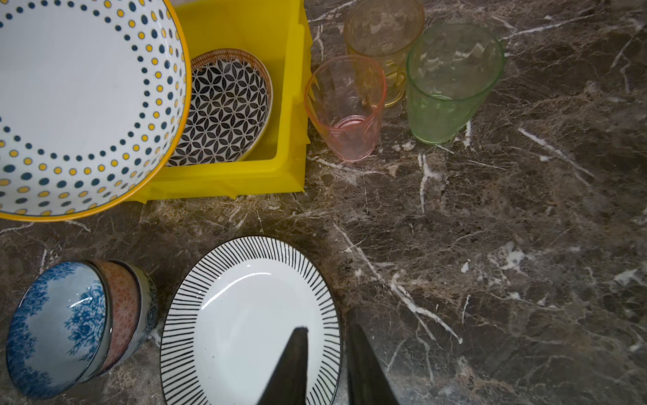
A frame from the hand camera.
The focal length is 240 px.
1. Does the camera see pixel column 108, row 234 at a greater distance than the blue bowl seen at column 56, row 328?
yes
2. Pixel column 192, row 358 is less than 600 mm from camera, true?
yes
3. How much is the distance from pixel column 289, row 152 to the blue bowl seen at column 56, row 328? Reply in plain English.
The segment joining pixel column 289, row 152 and the blue bowl seen at column 56, row 328 has a length of 327 mm.
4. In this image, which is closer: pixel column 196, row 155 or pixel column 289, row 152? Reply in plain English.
Between pixel column 196, row 155 and pixel column 289, row 152, the one more in the foreground is pixel column 289, row 152.
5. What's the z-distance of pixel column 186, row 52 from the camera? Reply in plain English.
The z-distance from the camera to pixel column 186, row 52 is 194 mm.
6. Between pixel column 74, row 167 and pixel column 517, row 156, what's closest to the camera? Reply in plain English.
Pixel column 74, row 167 and pixel column 517, row 156 differ in depth, and the closer of them is pixel column 74, row 167.
